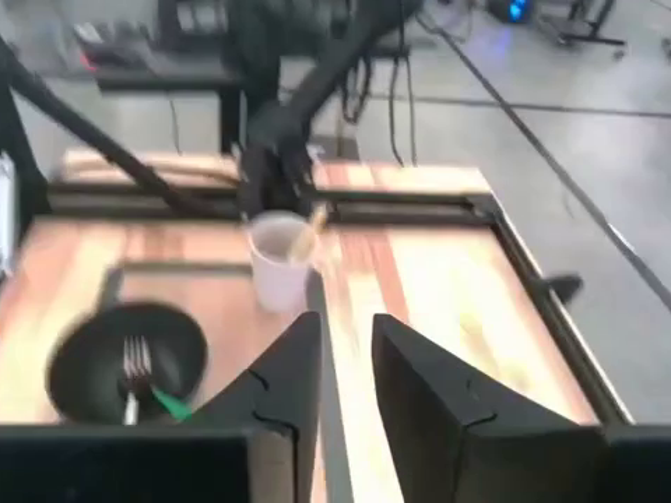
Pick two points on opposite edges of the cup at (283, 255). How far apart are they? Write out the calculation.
True size ≈ 12.8 cm
Edges: (283, 211), (283, 310)
Size in the image = 310 - 211 = 99 px
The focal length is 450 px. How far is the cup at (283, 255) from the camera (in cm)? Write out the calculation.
Depth = focal length * true size / size in the image = 450 * 12.8 / 99 = 58.2 cm
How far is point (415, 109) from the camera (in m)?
3.25
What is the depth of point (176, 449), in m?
0.03
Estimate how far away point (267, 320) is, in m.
0.59
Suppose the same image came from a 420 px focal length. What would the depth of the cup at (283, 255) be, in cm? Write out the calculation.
Depth = focal length * true size / size in the image = 420 * 12.8 / 99 = 54.3 cm
